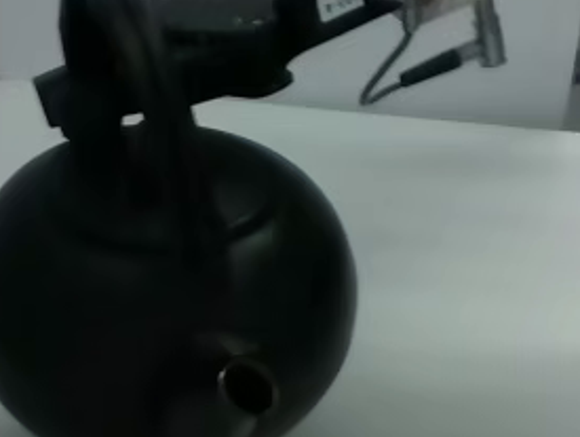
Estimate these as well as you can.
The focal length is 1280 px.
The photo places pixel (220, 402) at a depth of 36.6 centimeters.
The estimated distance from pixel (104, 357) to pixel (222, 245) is 4.7 centimeters.
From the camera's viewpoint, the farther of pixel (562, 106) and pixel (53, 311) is pixel (562, 106).
